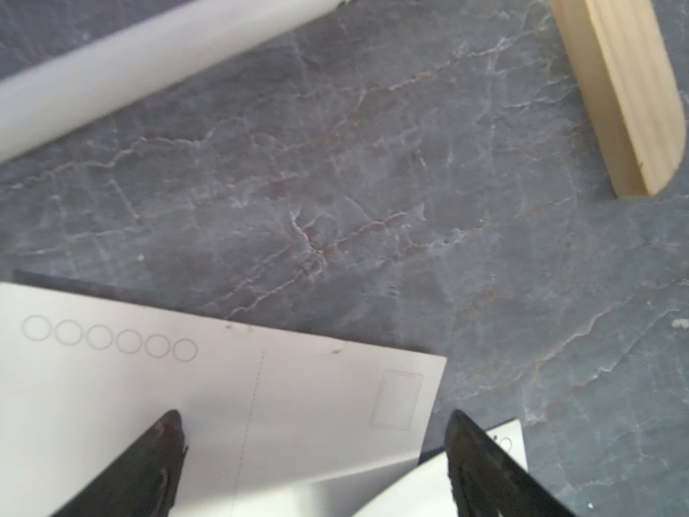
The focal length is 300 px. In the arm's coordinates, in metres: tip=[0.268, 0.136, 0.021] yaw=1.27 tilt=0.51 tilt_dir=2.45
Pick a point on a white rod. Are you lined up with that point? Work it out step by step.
White rod: pixel (79, 90)
Where the gripper would land: (306, 412)
Error right in the image: about -0.060 m
Error up in the image: about 0.088 m
Image right, in the arm's axes = (cos(yaw), sin(yaw)) = (cos(1.27), sin(1.27)) = (0.296, 0.955)
Image up, in the arm's axes = (-sin(yaw), cos(yaw)) = (-0.955, 0.296)
Move = error right * image right + error up * image up = -0.060 * (0.296, 0.955) + 0.088 * (-0.955, 0.296) = (-0.102, -0.031) m
Goal = tip + move = (0.268, 0.136) + (-0.102, -0.031) = (0.166, 0.105) m
Length of the move = sqrt((-0.102)^2 + (-0.031)^2) = 0.107 m
Lined up (within 0.02 m)? 0.107 >= 0.02, so no
